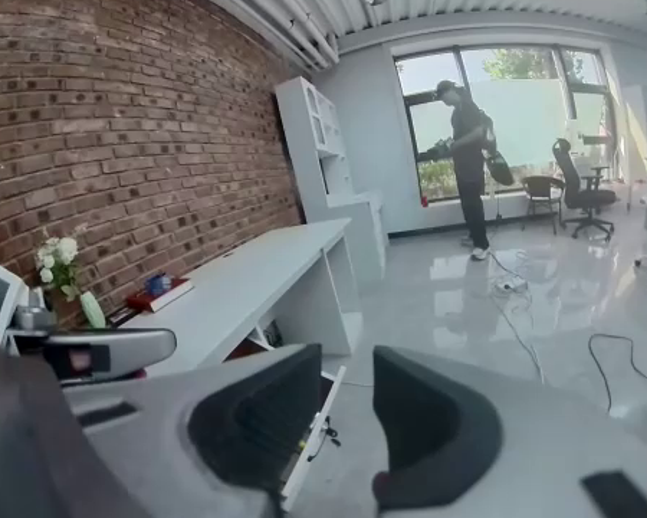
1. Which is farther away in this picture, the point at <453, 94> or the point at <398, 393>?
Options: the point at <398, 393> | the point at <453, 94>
the point at <453, 94>
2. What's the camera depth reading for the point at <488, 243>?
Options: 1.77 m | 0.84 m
1.77 m
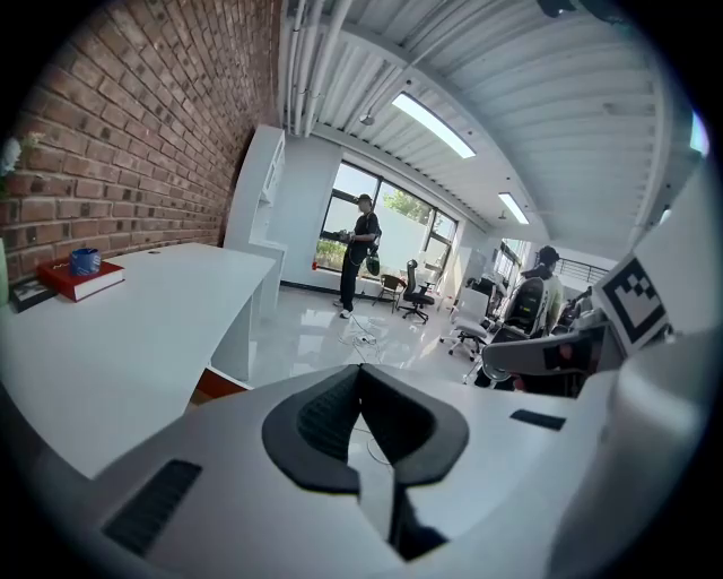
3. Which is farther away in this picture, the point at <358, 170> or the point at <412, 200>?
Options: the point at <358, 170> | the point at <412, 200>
the point at <412, 200>
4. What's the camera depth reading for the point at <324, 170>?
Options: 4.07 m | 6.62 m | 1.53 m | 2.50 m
2.50 m
